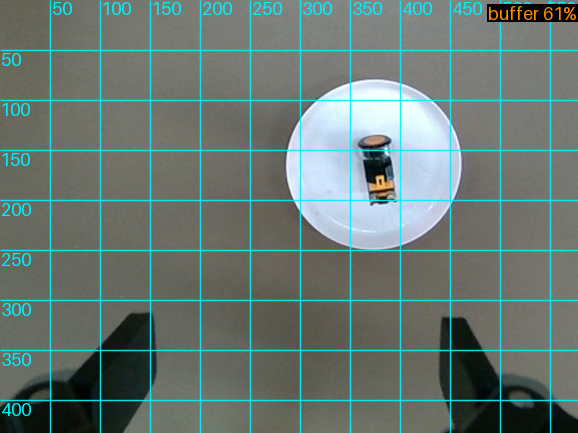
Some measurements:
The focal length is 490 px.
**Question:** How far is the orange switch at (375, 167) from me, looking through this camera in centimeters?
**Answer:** 49.7

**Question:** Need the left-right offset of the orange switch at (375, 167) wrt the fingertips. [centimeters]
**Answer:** 5.6 to the right

